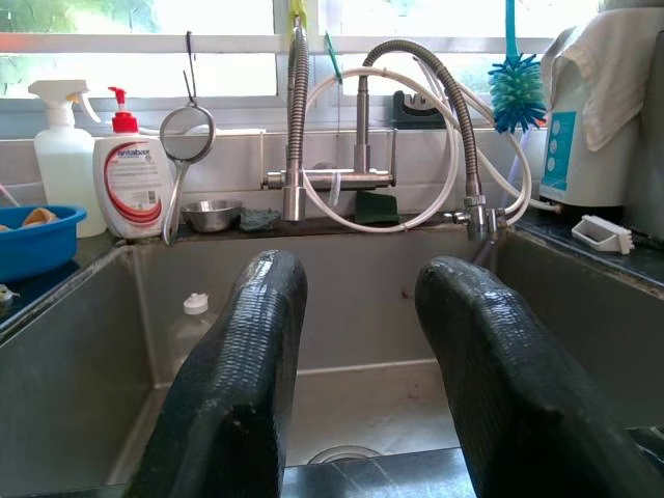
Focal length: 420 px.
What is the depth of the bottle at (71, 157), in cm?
50.1
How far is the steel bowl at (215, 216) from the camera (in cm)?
54.8
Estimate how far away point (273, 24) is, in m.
0.64
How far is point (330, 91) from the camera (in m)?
0.58
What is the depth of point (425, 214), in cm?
59.6
